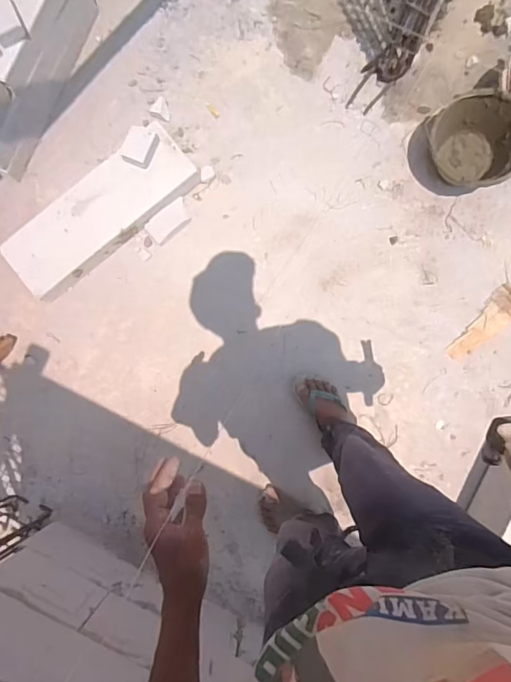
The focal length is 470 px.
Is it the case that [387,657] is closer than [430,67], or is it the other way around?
[387,657]

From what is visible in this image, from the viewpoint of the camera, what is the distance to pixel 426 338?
54.18 inches

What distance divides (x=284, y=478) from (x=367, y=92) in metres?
1.154

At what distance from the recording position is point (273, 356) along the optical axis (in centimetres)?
136.8

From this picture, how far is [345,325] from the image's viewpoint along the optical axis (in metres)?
1.381

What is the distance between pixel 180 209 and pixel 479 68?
3.099 feet

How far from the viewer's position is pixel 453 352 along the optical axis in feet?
4.476

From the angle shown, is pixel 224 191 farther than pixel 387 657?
Yes

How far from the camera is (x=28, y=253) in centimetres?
133.0

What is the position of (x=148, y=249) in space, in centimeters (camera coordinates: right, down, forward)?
(-31.0, -26.1, 138.4)

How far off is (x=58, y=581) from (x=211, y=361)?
66.7cm

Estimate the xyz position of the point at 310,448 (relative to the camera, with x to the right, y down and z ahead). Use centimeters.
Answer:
(15.4, 30.7, 132.5)

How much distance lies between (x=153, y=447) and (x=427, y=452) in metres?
0.782

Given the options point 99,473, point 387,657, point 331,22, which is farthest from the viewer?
point 331,22

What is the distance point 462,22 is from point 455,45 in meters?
0.077

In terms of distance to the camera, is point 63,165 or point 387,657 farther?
point 63,165

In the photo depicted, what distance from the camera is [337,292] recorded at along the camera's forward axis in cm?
139.3

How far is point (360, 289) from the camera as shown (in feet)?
4.581

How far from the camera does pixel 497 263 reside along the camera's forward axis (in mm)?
1403

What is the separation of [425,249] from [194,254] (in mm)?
678

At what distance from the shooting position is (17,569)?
3.381 ft

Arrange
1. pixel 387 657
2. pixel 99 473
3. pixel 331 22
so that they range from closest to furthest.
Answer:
pixel 387 657 → pixel 99 473 → pixel 331 22

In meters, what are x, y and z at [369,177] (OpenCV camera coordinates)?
(0.336, -0.478, 1.423)
